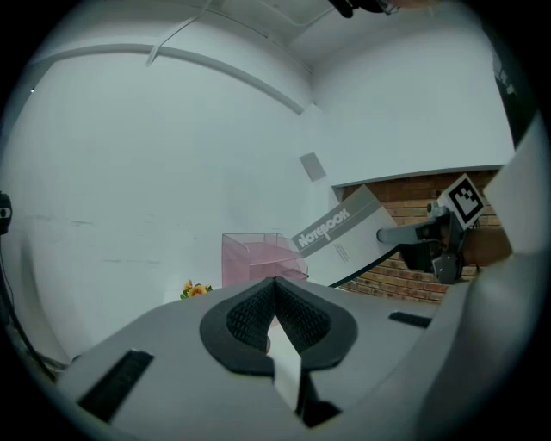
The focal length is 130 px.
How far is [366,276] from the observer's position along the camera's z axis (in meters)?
0.799

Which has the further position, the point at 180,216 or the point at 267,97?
the point at 267,97

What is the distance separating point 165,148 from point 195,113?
10.04 inches

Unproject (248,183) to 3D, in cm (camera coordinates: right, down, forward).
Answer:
(-14.8, -19.7, 70.0)

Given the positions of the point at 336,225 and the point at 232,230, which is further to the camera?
the point at 232,230

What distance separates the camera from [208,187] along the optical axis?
0.572m

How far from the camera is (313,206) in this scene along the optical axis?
1009 mm

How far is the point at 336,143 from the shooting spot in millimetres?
904

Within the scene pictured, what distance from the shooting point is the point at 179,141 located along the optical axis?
0.472 metres

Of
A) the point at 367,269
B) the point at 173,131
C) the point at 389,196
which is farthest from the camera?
the point at 389,196

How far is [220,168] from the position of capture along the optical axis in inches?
23.81

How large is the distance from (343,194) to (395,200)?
16.40 inches

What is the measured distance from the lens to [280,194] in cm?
83.7

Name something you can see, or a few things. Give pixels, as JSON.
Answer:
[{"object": "organizer", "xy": [254, 258]}]

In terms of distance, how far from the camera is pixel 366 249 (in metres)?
0.215

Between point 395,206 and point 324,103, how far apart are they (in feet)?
3.688

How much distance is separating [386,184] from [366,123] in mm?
474

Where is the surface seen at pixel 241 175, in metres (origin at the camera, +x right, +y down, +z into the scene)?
(-0.182, -0.235, 0.675)
